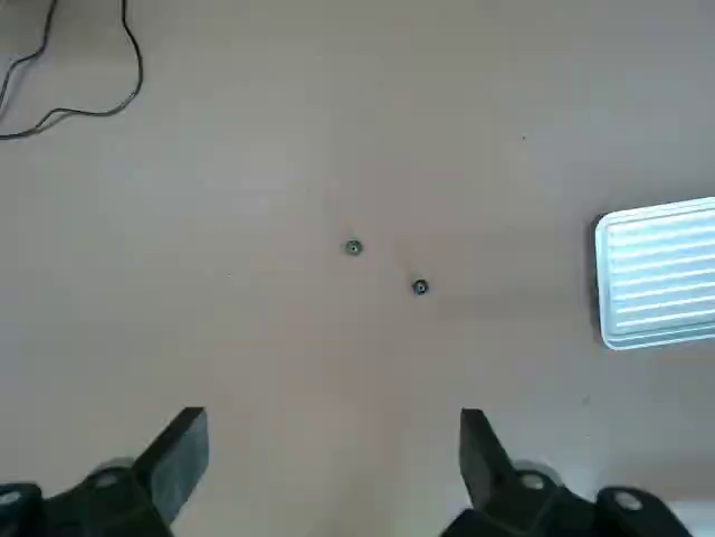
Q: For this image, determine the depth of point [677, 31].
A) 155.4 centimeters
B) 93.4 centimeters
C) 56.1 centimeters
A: C
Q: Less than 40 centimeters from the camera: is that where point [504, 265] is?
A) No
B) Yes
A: A
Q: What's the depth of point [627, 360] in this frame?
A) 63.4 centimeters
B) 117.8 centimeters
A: A
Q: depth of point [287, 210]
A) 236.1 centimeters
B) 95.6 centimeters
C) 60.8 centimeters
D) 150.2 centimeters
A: C
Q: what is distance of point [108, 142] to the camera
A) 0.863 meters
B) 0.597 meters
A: B
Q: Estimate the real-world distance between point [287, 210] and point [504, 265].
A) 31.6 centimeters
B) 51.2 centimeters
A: A
